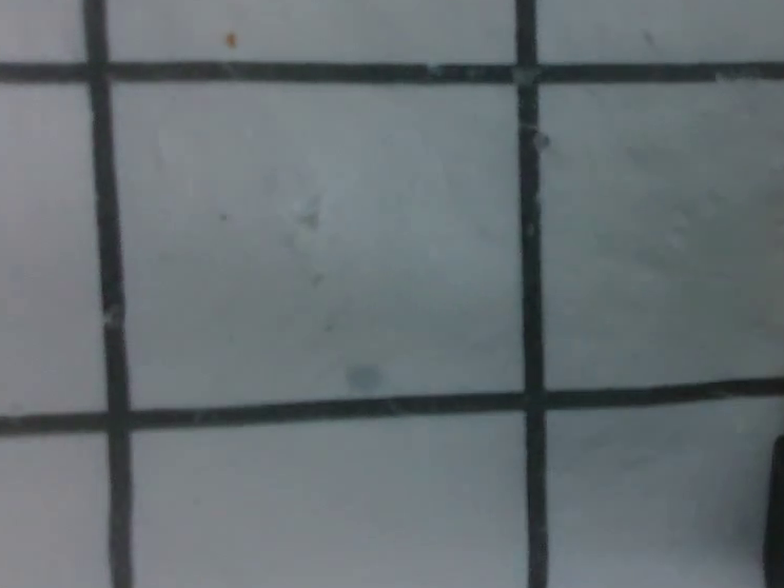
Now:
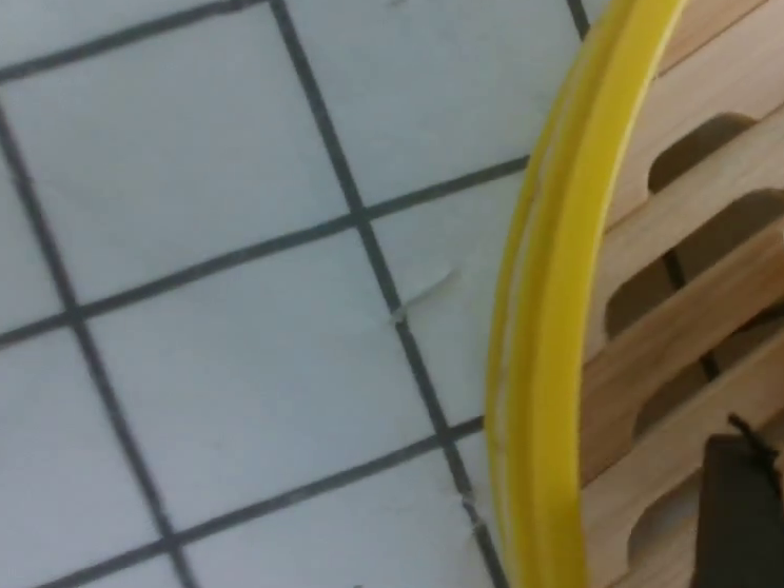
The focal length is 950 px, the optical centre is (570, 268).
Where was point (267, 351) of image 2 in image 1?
out of view
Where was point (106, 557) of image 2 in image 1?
out of view
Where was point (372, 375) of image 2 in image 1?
out of view
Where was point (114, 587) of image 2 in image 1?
out of view
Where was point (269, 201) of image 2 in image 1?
out of view
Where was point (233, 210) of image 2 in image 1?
out of view
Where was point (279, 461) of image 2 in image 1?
out of view
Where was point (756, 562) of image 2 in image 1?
on the gripper
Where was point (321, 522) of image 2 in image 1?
out of view
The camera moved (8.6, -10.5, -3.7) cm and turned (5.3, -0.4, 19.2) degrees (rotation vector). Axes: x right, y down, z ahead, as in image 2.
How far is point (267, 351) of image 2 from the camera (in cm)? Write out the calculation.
Match in image 1: out of view, so can't triangulate
Depth by eye ≈ 16.1 cm
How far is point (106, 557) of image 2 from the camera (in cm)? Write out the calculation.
Match in image 1: out of view, so can't triangulate
Depth by eye ≈ 15.7 cm
